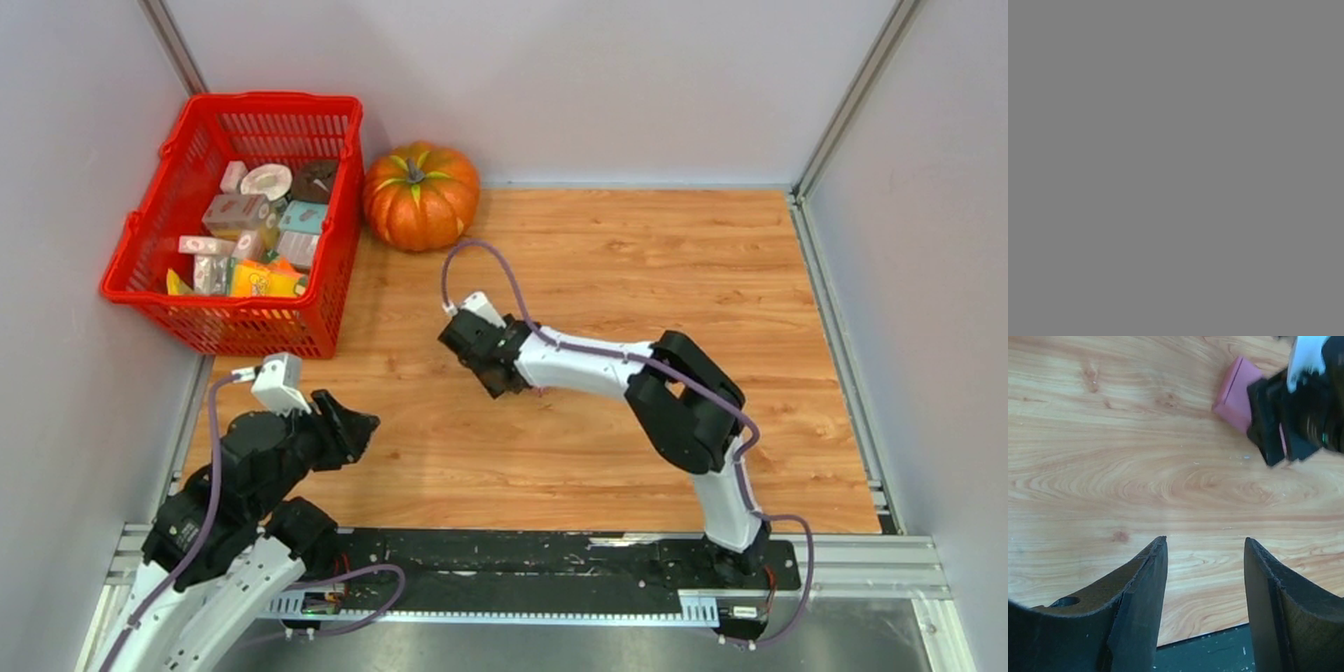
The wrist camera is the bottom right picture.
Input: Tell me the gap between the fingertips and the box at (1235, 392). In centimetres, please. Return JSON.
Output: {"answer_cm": 28.8}
